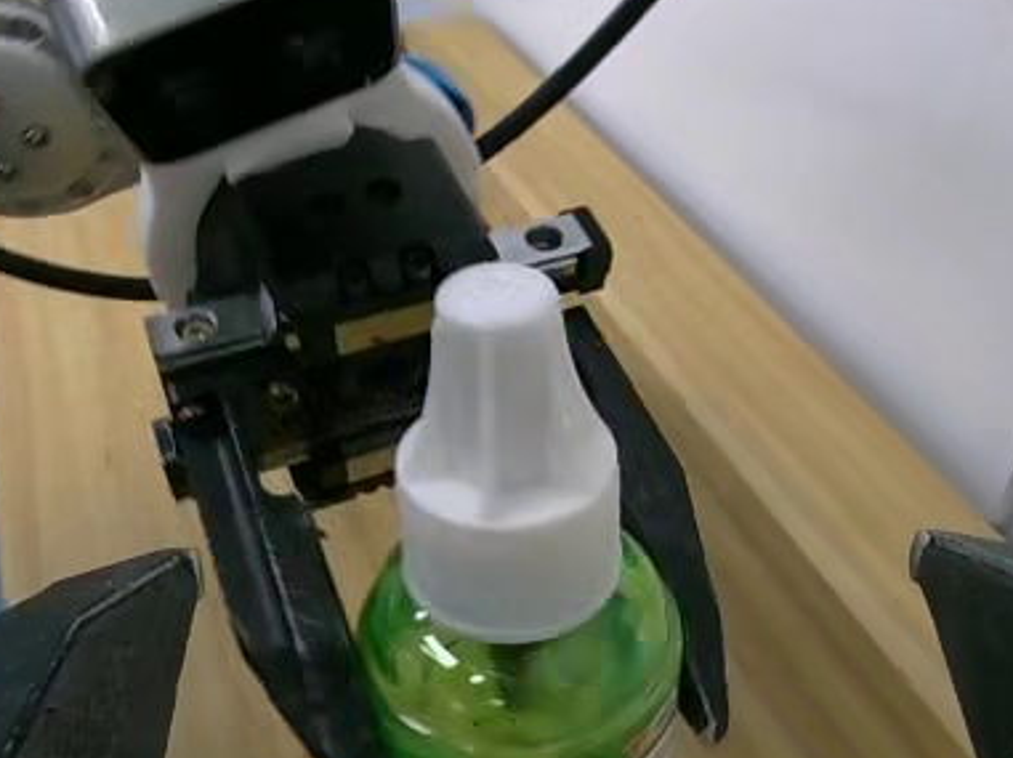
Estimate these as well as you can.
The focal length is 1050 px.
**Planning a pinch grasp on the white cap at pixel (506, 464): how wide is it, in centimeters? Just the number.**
2.3

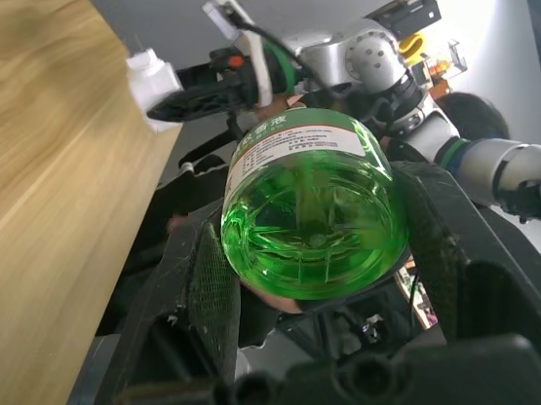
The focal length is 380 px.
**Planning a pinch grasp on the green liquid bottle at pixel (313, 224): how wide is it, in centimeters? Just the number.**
3.9

